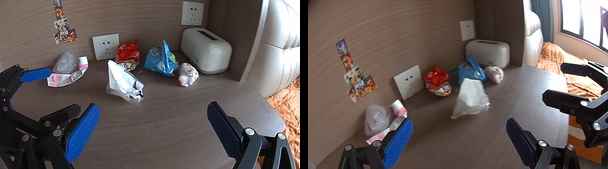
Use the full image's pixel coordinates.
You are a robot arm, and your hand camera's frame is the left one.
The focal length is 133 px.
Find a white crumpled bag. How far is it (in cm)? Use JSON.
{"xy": [123, 84], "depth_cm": 24.5}
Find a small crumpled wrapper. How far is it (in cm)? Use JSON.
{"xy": [187, 74], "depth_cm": 31.3}
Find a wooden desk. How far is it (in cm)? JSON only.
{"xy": [164, 131], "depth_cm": 22.0}
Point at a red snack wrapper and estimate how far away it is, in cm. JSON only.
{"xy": [128, 54], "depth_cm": 37.1}
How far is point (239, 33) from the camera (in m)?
0.315
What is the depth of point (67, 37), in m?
0.359
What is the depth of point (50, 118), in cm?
8.6
